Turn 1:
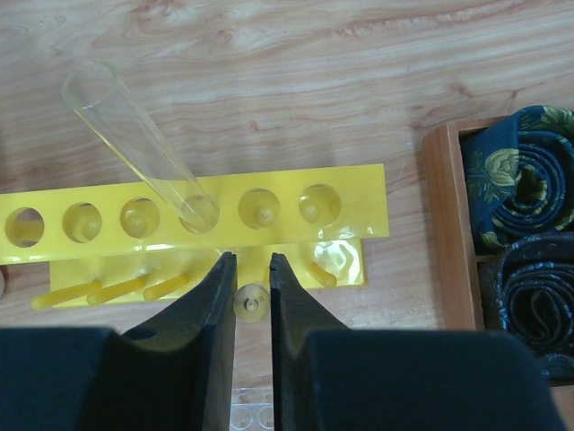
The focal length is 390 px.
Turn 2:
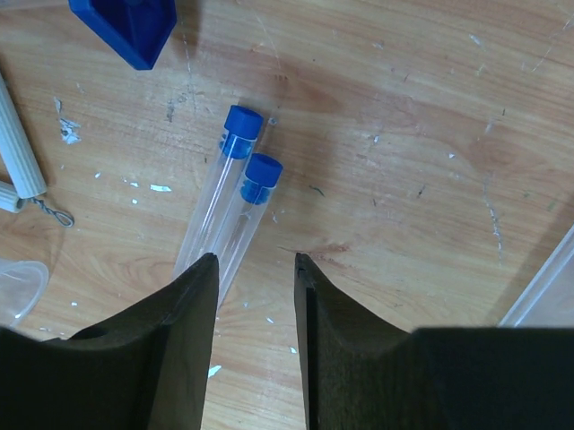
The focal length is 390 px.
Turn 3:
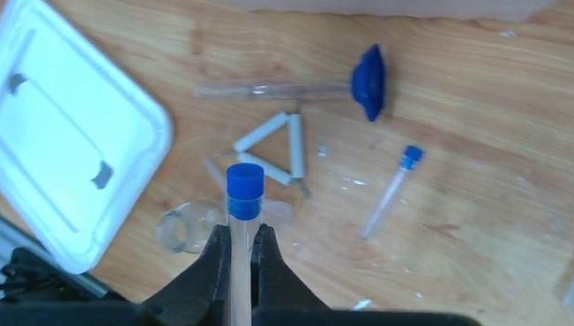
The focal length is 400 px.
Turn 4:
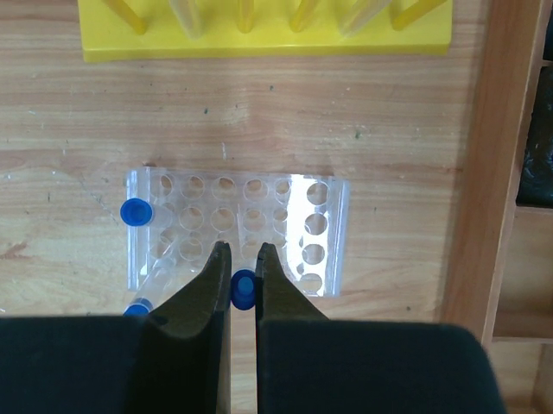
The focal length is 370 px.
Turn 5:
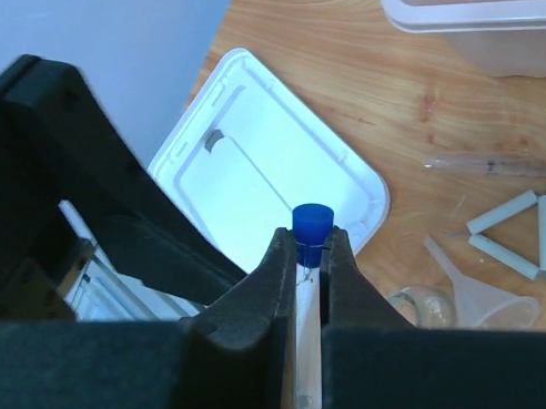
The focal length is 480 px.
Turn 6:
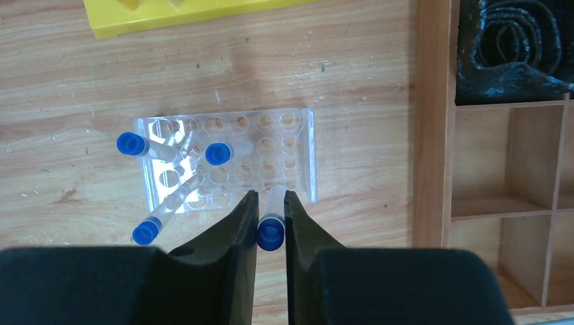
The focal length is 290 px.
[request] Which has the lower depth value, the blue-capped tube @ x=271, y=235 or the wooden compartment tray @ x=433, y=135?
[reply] The blue-capped tube
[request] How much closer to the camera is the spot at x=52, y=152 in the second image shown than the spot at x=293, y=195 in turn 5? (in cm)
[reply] 33.1 cm
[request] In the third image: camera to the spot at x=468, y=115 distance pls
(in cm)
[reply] About 31.0 cm
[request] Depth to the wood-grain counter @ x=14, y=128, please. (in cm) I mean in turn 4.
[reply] About 23.4 cm
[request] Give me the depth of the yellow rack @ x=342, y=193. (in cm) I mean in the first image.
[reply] About 18.9 cm
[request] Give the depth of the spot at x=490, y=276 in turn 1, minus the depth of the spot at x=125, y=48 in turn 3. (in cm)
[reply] -20.2 cm
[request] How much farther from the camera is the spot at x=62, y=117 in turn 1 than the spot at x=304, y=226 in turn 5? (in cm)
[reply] 15.7 cm
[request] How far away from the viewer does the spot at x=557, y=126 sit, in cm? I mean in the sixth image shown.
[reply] About 21.4 cm
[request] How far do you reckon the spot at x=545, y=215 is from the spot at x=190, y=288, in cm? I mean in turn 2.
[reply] About 14.1 cm
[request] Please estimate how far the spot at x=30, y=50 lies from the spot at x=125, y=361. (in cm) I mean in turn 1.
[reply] About 35.1 cm
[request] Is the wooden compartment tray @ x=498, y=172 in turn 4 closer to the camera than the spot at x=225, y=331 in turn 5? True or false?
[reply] False
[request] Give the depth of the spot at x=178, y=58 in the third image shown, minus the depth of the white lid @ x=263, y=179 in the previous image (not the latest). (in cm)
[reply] -11.0 cm
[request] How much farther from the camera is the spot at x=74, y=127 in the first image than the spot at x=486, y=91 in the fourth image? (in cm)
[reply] 4.6 cm
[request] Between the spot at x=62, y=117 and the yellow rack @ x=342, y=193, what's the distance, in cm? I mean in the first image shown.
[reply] About 23.9 cm
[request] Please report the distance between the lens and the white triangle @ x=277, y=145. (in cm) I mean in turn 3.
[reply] About 36.1 cm
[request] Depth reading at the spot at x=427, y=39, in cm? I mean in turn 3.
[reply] About 32.2 cm
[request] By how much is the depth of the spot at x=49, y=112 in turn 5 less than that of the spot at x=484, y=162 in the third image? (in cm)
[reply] 15.8 cm
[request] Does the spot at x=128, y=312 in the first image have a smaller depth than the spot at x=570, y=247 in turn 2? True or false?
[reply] False
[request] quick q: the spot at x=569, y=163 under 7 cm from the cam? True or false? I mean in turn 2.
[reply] False
